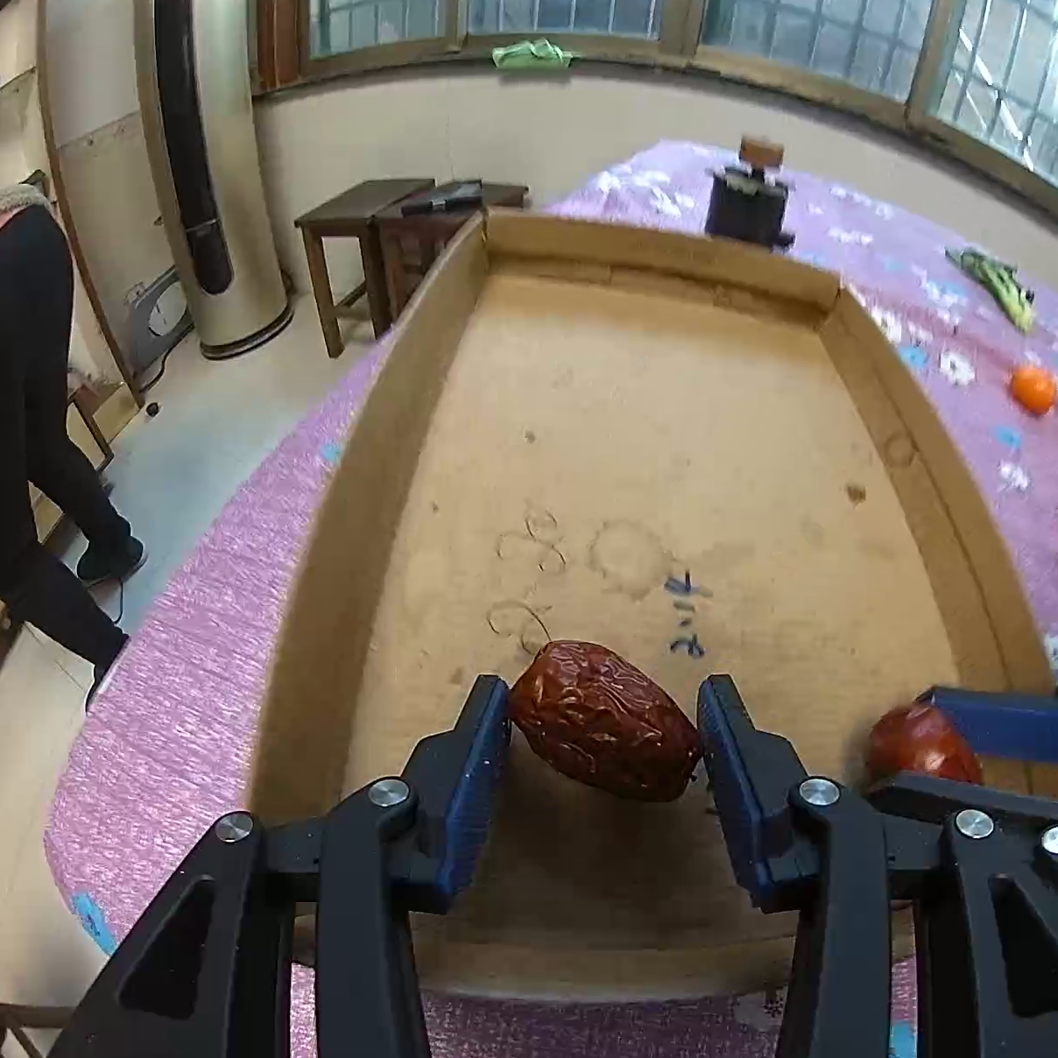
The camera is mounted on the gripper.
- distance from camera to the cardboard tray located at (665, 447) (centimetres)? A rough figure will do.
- 20 centimetres
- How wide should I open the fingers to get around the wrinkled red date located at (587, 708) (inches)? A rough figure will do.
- 1 inch
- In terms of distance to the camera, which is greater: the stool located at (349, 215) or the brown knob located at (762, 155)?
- The stool
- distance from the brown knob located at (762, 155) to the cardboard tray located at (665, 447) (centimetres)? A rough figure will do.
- 29 centimetres
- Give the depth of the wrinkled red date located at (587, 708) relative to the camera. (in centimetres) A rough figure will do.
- 10 centimetres
